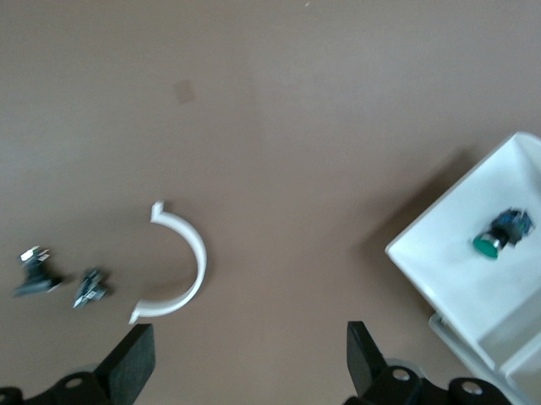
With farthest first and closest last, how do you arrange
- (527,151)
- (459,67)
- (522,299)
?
(522,299)
(459,67)
(527,151)

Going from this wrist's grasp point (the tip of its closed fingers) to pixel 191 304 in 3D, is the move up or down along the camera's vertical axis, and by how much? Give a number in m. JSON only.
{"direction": "down", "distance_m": 0.099}

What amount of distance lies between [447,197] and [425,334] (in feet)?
0.937

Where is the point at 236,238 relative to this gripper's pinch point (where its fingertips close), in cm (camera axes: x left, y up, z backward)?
(4.8, 1.1, -35.8)

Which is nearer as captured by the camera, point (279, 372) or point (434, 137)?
point (434, 137)

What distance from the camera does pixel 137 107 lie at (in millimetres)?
467

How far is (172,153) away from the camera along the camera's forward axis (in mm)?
485

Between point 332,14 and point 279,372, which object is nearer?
point 332,14

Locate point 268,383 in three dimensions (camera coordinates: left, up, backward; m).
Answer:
(0.008, -0.317, -0.581)

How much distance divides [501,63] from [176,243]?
1.926 ft

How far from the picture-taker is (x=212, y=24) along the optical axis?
0.456m

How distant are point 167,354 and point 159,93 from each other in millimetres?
421

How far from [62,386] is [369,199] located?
0.493m

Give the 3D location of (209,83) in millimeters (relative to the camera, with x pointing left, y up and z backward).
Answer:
(92, 177, -471)

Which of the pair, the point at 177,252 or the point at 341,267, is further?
the point at 341,267

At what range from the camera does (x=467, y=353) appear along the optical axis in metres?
0.499

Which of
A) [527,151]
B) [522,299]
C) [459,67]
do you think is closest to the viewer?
[527,151]

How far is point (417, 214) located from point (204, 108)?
384 millimetres

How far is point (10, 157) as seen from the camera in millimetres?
461

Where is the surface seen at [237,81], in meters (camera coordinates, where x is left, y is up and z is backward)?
(0.051, 0.182, -0.475)

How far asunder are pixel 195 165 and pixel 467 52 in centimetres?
45.4

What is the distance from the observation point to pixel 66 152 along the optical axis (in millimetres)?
468

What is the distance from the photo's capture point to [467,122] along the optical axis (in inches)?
20.78

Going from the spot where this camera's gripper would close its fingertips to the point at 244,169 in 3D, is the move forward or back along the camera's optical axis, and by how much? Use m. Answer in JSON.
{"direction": "forward", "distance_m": 0.338}

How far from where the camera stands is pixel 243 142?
1.619ft

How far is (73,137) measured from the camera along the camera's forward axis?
0.465 meters

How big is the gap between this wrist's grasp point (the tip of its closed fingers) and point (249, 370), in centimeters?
46.8
